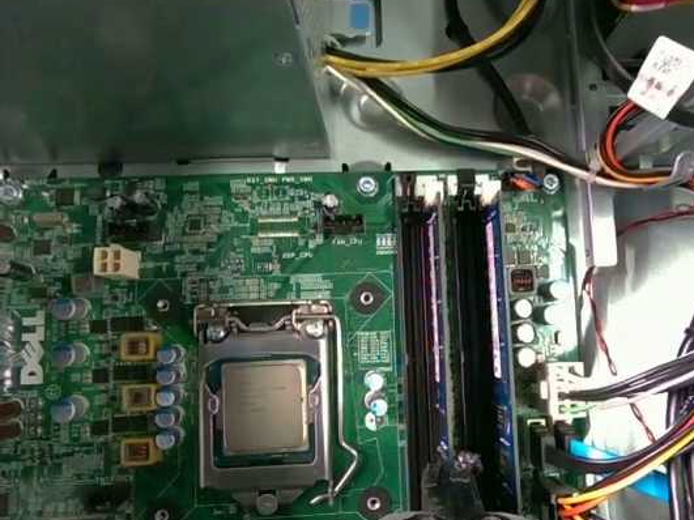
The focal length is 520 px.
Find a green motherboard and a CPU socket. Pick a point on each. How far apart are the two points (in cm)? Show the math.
Green motherboard: pixel (204, 399), depth ≈ 18.3 cm
CPU socket: pixel (268, 356), depth ≈ 18.7 cm
Difference across the image ≈ 2.6 cm
Depth difference = 18.7 - 18.3 = 0.4 cm
Straight-line distance = √(difference across the image² + depth difference²) = √(2.6² + 0.4²) = 2.6 cm
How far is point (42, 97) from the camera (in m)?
0.151
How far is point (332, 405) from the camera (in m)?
0.189
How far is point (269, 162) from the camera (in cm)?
20.6
